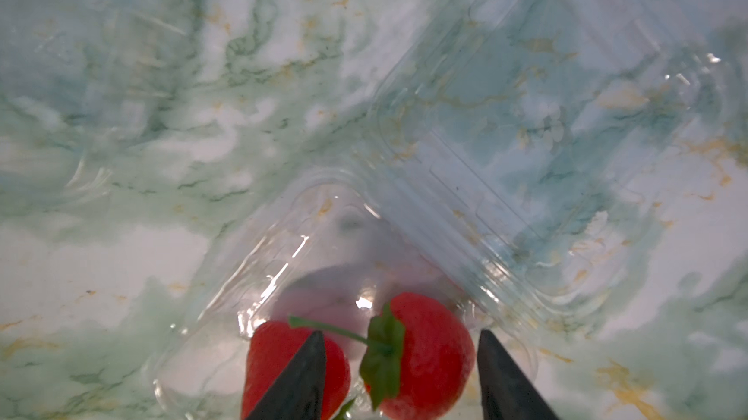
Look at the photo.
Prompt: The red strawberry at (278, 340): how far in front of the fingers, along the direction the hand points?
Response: 11mm

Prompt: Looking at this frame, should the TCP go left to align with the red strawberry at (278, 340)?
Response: Yes

